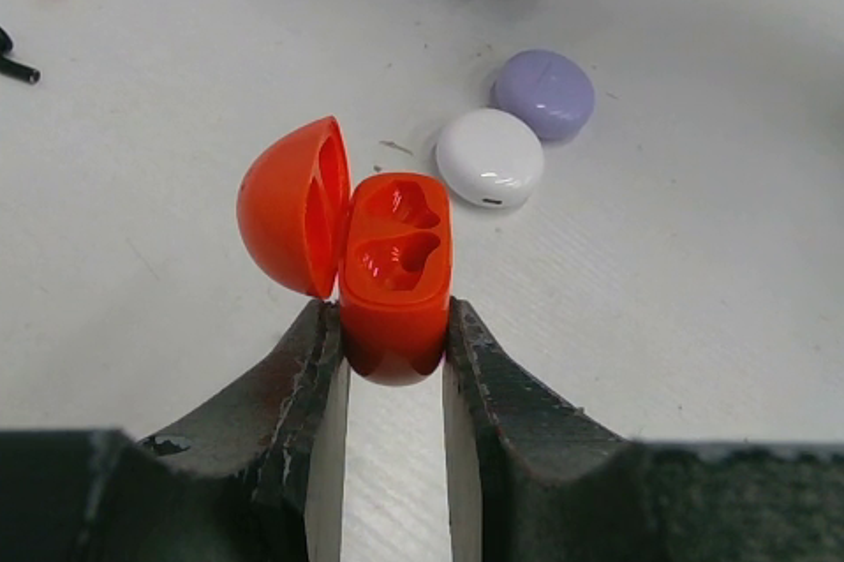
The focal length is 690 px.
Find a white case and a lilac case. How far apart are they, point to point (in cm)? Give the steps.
White case: at (490, 154), depth ≈ 30.3 cm
Lilac case: at (545, 90), depth ≈ 33.0 cm
Offset in the image plane ≈ 4.5 cm
Depth offset = 33.0 − 30.3 = 2.7 cm
Straight-line distance = √(offset in the image plane² + depth offset²) = √(4.5² + 2.7²) = 5.2 cm
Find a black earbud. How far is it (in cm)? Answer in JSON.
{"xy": [4, 51], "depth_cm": 30.0}
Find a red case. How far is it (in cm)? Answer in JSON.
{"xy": [397, 265], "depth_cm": 12.9}
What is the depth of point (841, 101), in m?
0.40
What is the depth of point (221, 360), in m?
0.25
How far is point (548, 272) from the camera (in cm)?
30.1
